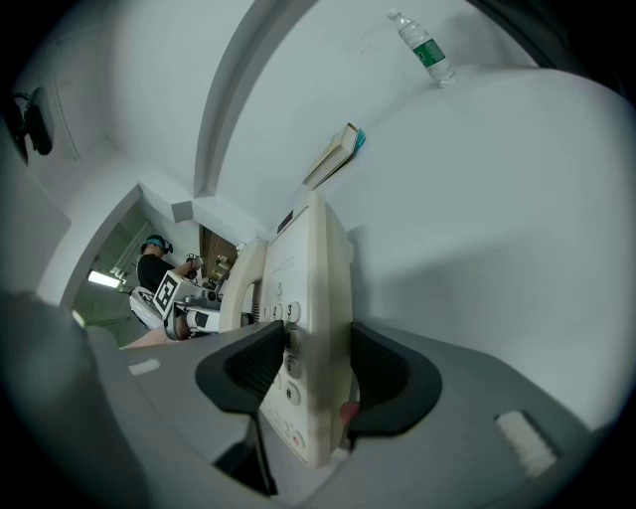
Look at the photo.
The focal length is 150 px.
the telephone at column 313, row 288 depth from viewpoint: 0.092 meters
the thin book at column 337, row 154 to point column 366, row 302 depth separation: 0.247 meters
point column 384, row 261 range from camera: 0.141 meters
point column 397, row 339 depth from viewpoint: 0.065 meters
3D distance between the telephone at column 313, row 288 and the thin book at column 337, row 154: 0.417 meters
viewer distance to point column 191, row 191: 1.118 meters
camera depth of point column 316, row 120: 0.629 meters
